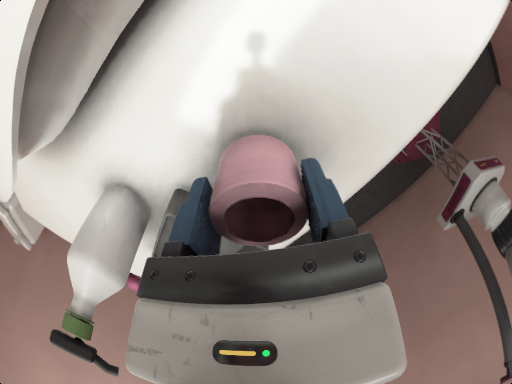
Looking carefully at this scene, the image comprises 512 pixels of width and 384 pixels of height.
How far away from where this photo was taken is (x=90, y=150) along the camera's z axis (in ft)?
0.470

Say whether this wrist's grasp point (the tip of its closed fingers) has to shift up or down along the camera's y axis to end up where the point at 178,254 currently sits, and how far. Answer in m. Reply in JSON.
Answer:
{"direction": "down", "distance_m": 0.030}

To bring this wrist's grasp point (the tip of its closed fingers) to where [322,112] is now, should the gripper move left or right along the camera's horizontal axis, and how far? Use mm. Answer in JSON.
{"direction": "right", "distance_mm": 48}

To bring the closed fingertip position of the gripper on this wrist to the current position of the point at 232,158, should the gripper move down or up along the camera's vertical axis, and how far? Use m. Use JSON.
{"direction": "up", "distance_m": 0.018}

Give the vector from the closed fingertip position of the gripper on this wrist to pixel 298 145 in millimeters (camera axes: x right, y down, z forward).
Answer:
(33, -36, 18)

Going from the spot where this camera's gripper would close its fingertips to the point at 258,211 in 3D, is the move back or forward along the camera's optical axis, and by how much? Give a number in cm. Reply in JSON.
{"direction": "forward", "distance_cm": 2.3}

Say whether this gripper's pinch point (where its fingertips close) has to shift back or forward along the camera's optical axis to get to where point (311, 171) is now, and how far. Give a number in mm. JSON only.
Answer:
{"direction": "back", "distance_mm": 28}

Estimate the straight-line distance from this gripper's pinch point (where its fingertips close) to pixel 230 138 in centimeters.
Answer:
4.7

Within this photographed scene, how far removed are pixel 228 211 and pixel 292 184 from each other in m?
0.060

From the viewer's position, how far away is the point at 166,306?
55 mm

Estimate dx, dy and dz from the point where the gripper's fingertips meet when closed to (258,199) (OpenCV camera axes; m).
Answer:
(0.001, 0.008, 0.033)

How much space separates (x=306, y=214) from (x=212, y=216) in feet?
0.179

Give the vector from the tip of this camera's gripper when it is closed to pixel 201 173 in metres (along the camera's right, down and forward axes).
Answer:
(-0.051, -0.015, 0.037)

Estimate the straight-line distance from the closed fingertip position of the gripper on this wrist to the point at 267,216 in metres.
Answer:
0.028

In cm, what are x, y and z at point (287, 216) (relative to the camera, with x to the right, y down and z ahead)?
(2.3, 1.8, 13.8)

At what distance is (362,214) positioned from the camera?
1.530 meters

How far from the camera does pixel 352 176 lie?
170 millimetres

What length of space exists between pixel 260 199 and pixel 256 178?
7.2 cm

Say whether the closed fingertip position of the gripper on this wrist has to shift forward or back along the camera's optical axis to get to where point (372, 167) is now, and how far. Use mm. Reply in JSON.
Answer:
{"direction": "forward", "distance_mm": 31}

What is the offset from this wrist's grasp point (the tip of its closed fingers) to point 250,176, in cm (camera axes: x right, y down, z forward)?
(-0.4, -0.6, -3.7)
